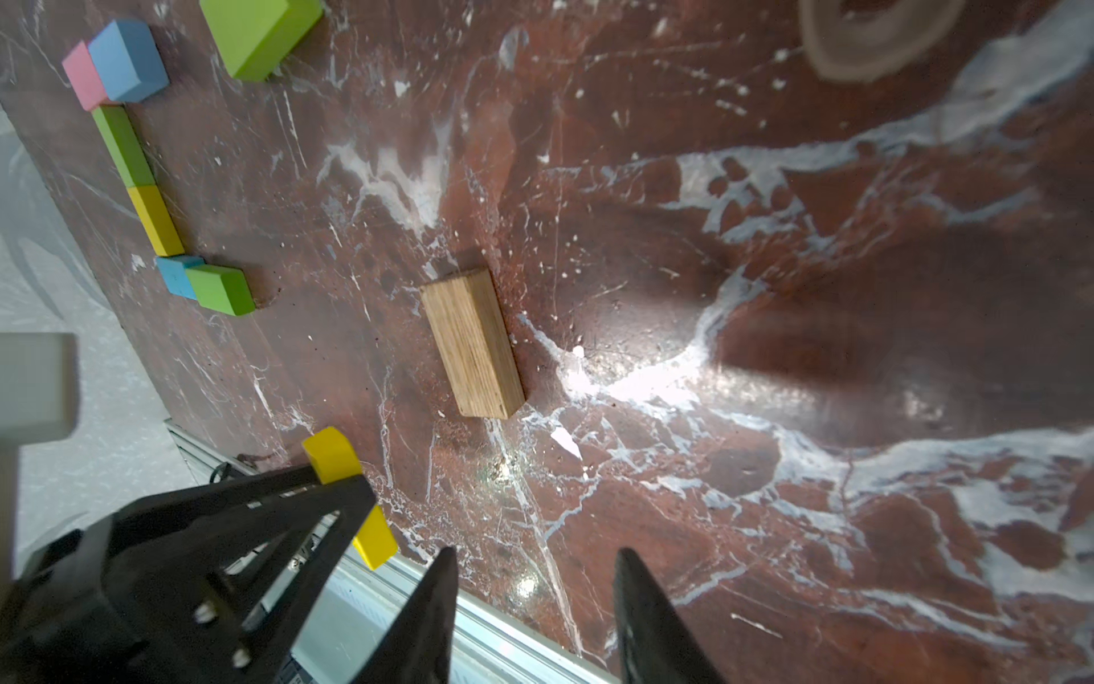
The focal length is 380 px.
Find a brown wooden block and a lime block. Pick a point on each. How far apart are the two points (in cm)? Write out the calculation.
Brown wooden block: pixel (473, 344), depth: about 16.0 cm
Lime block: pixel (260, 32), depth: about 15.7 cm
Difference across the image: about 14.7 cm
Depth difference = 16.0 - 15.7 = 0.3 cm
Distance = sqrt(difference across the image^2 + depth difference^2) = sqrt(14.7^2 + 0.3^2) = 14.7 cm
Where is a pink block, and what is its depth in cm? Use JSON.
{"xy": [82, 77], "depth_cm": 26.4}
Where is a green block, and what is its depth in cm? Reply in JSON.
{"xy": [123, 145], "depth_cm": 28.5}
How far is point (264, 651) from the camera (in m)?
0.137
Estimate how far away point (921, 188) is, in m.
0.086
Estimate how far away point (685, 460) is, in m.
0.144
